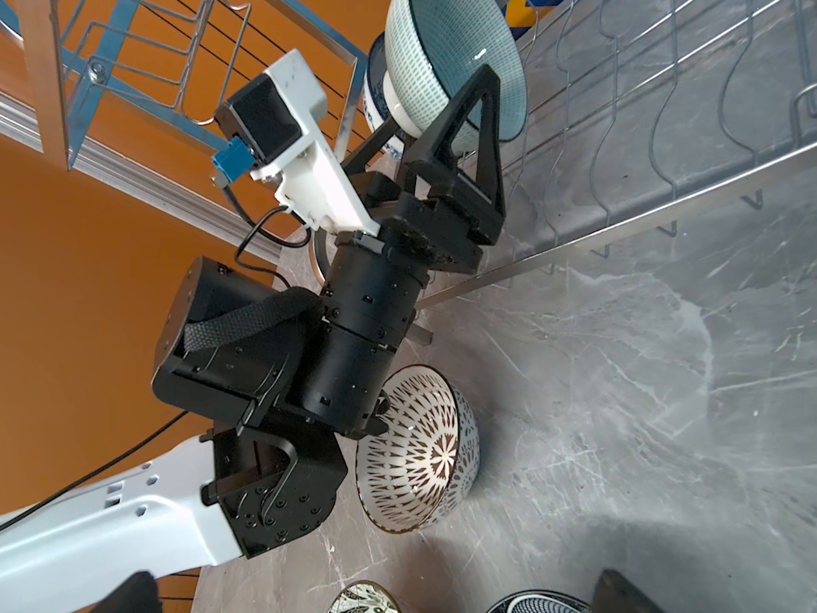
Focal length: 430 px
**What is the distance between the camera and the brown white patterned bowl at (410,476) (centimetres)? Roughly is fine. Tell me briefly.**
Maybe 36 centimeters.

